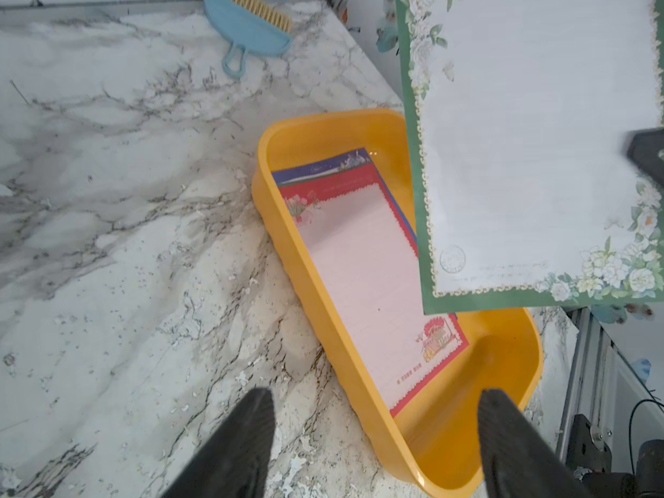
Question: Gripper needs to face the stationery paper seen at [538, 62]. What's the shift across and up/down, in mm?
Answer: 102 right, then 57 up

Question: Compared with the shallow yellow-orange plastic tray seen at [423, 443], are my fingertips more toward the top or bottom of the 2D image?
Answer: top

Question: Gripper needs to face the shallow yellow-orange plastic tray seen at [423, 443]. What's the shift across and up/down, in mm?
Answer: 50 right, then 275 down

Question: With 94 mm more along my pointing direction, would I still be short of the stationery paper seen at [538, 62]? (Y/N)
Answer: Y

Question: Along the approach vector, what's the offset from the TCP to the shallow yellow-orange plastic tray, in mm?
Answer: 153

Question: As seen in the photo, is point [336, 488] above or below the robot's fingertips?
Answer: below

